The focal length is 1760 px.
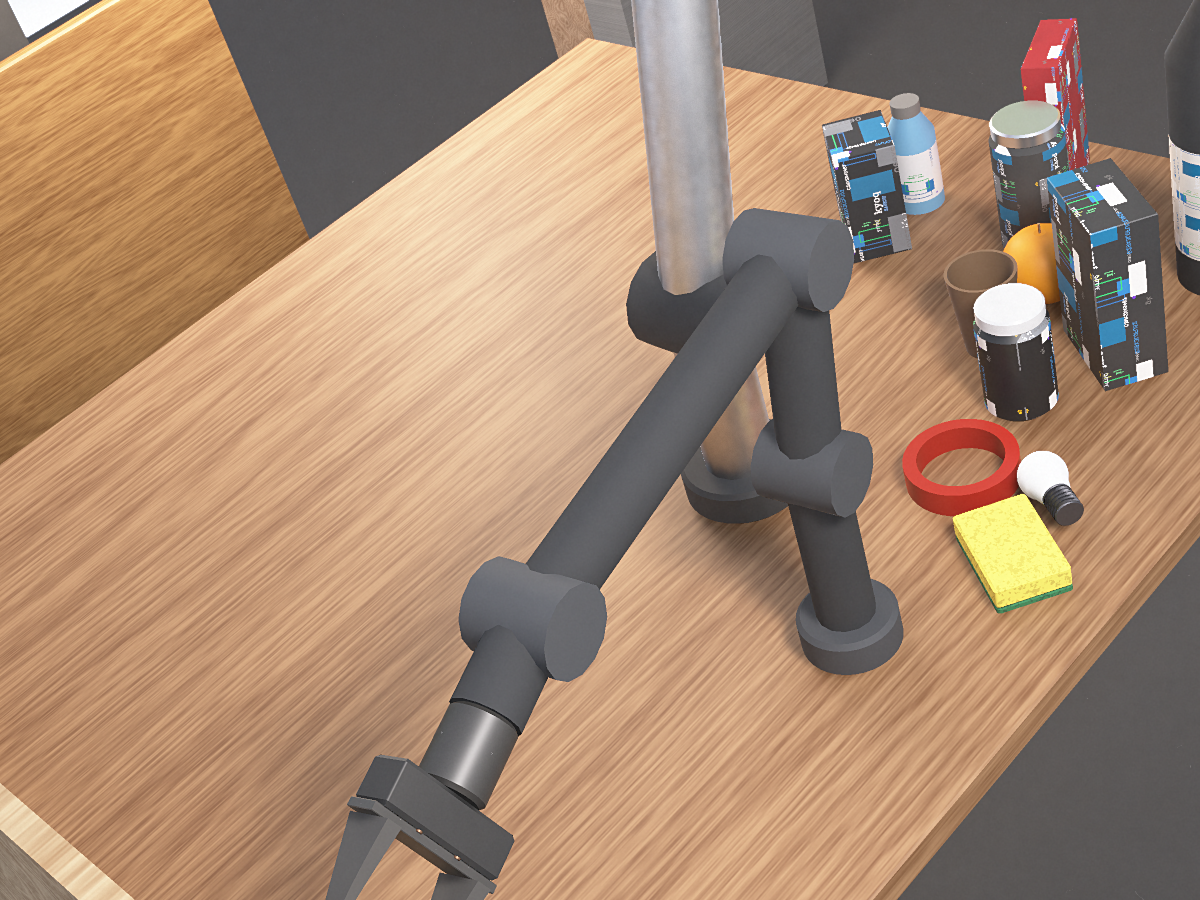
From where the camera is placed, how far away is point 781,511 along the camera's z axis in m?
1.56

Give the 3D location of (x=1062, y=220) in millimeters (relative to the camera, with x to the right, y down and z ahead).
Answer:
(403, -200, 1534)

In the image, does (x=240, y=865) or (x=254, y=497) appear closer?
(x=240, y=865)

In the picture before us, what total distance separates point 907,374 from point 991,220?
254mm

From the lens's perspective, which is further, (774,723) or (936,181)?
(936,181)

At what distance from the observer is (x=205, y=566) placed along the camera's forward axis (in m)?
1.71

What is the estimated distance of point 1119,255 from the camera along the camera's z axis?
58.29 inches

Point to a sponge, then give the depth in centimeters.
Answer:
[1012,553], 140.8 centimeters

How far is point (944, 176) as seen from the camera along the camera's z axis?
6.222 ft

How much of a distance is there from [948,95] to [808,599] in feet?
8.78

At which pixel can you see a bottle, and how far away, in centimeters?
(916,155), 180.8 centimeters

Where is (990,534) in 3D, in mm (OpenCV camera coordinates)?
(318, 69, 1431)

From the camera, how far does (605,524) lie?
3.595 feet

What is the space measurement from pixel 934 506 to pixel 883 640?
0.17 m

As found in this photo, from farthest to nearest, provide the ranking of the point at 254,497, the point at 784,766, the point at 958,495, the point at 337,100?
the point at 337,100
the point at 254,497
the point at 958,495
the point at 784,766

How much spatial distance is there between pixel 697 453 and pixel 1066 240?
0.37m

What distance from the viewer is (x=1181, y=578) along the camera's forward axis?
2635mm

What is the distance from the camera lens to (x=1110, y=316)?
1.52 metres

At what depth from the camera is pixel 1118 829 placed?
2.33 meters
